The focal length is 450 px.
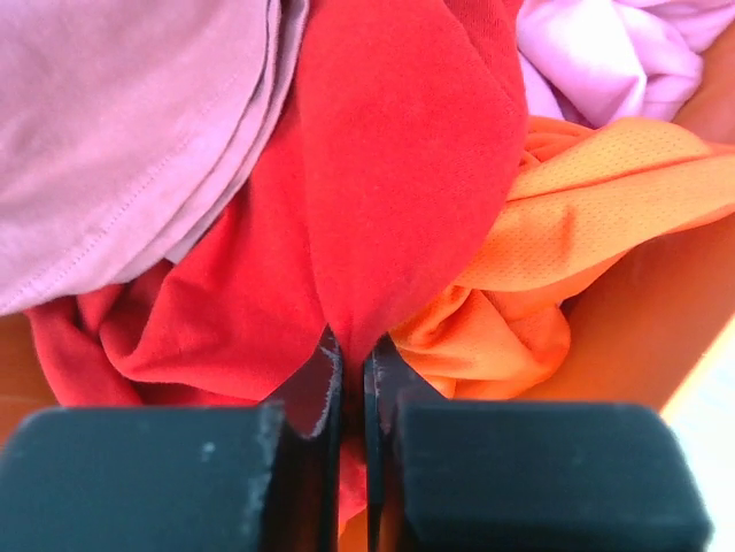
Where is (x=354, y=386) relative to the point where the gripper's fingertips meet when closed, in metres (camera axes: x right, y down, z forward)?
(0.000, 0.009, -0.036)

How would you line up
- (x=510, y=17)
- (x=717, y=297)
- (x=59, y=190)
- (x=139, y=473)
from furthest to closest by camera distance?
1. (x=59, y=190)
2. (x=510, y=17)
3. (x=717, y=297)
4. (x=139, y=473)

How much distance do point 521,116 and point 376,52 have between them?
47mm

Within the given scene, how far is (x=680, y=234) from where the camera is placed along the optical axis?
0.152 meters

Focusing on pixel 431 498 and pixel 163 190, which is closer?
pixel 431 498

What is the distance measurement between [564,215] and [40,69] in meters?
0.176

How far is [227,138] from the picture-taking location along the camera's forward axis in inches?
7.13

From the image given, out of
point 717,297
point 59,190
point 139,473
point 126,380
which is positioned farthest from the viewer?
point 126,380

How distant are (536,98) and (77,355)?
0.225m

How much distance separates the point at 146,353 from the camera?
0.585 ft

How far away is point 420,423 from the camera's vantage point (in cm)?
3.7

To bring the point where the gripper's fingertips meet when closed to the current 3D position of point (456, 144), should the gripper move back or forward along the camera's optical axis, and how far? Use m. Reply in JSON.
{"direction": "back", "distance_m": 0.020}

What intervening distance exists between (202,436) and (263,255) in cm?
15.0

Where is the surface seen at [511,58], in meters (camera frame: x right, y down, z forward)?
(0.046, -0.070, 0.142)

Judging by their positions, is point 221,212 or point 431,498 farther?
point 221,212

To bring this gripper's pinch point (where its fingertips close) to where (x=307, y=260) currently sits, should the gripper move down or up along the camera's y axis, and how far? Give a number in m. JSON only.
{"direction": "up", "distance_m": 0.025}

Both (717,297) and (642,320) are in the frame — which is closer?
(717,297)

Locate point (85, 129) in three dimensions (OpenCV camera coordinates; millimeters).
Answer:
(-107, -56, 169)

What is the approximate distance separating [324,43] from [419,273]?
0.265 ft

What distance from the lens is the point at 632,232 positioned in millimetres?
124

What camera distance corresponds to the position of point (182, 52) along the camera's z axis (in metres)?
0.177

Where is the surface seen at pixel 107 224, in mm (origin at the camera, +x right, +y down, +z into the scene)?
(-106, -22, 182)

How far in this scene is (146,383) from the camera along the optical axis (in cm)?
19.6

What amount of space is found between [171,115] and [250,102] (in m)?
0.033

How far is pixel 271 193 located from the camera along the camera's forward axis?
177 mm

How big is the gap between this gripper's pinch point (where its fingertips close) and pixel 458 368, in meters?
0.036

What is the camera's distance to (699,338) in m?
0.123
